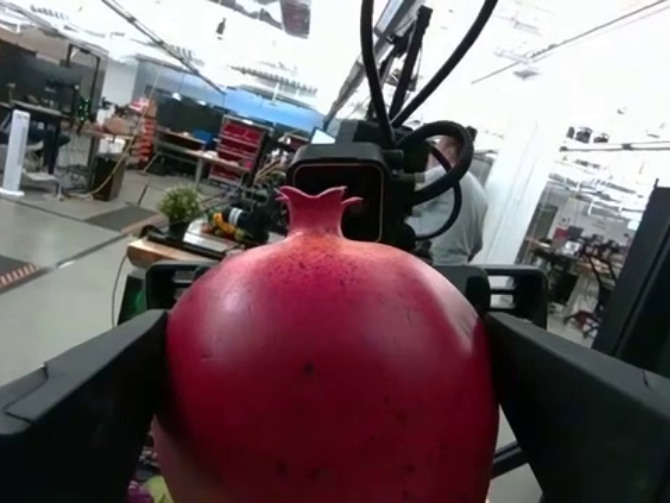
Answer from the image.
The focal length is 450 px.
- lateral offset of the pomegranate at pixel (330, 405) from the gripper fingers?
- left by 0.004 m
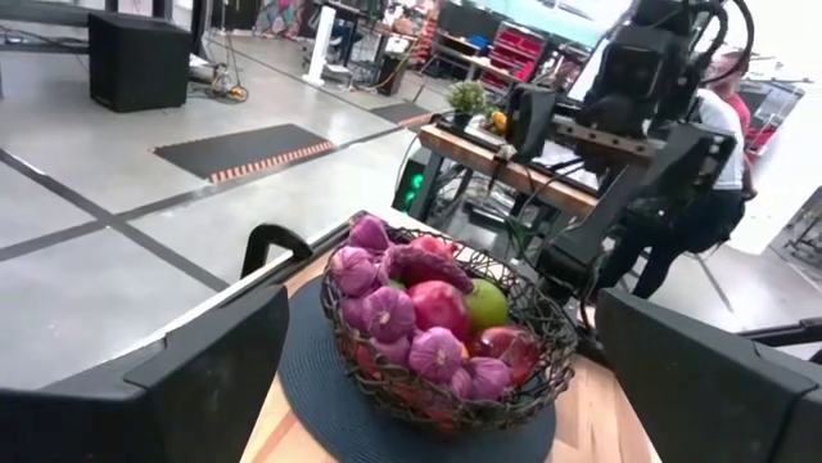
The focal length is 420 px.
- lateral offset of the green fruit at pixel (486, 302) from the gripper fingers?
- right by 0.082 m
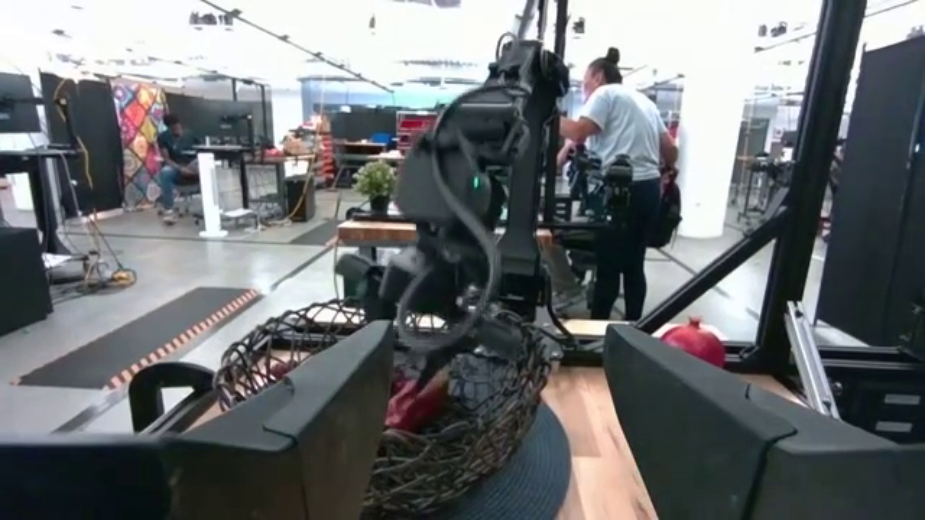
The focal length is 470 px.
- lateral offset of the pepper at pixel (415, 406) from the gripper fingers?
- left by 0.062 m
